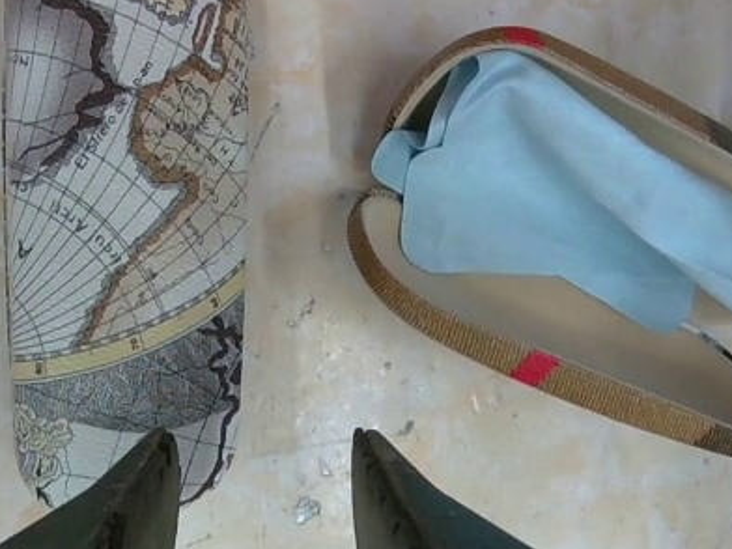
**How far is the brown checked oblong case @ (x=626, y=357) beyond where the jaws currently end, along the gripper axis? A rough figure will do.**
6 cm

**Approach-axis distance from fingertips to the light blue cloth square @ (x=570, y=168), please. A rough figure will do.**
10 cm

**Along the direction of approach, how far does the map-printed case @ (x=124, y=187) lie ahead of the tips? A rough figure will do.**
6 cm

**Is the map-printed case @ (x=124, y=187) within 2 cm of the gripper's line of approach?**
no

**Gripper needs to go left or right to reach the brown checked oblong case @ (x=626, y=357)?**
right

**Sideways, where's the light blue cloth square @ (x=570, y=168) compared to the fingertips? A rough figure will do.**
right by 9 cm

